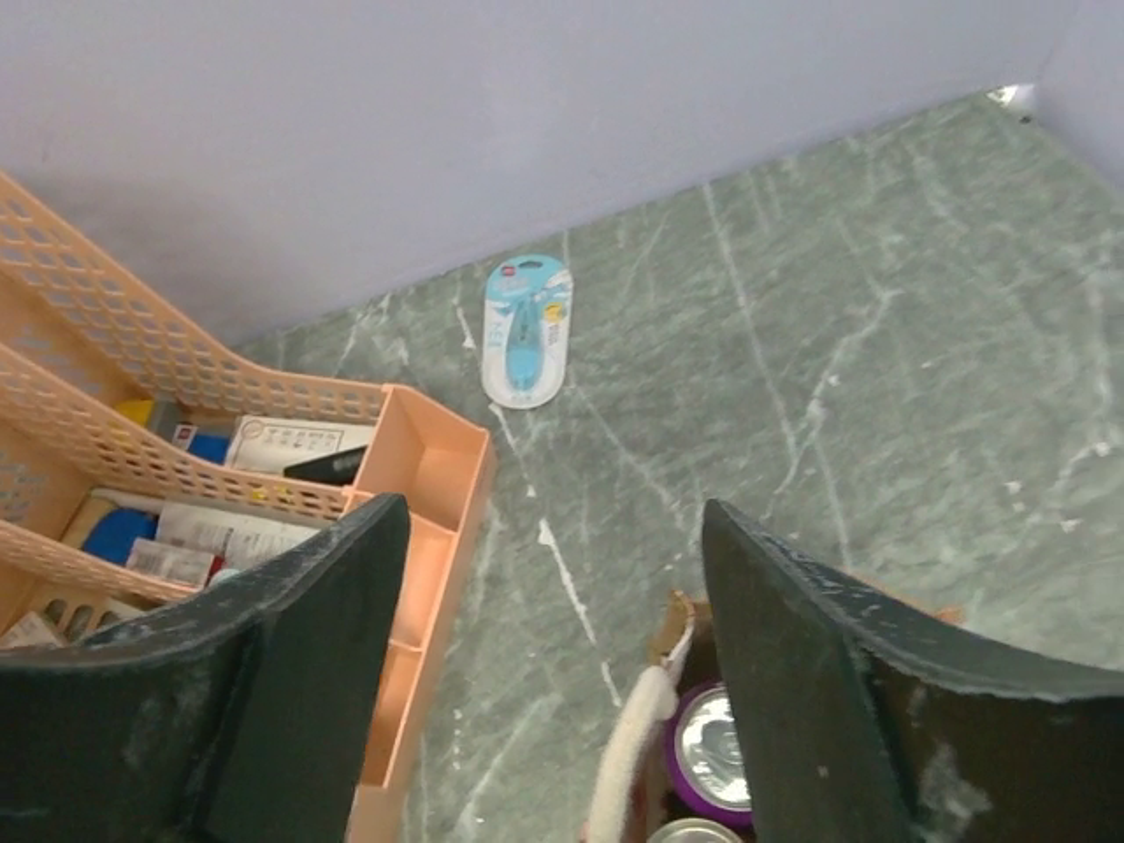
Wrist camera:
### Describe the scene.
A green marble-patterned surface with white veins meets a plain pale wall. On the left is an orange plastic basket with compartments holding small boxes and other items, and a light-blue and white blister pack lies near the wall. At the bottom, between two dark gripper fingers, part of an open box with round metal-topped cans is visible.

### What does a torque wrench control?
How tightly a bolt is turned

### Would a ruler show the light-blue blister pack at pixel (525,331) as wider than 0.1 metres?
no

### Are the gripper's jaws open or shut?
The gripper's jaws are open.

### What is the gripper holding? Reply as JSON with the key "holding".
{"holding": null}

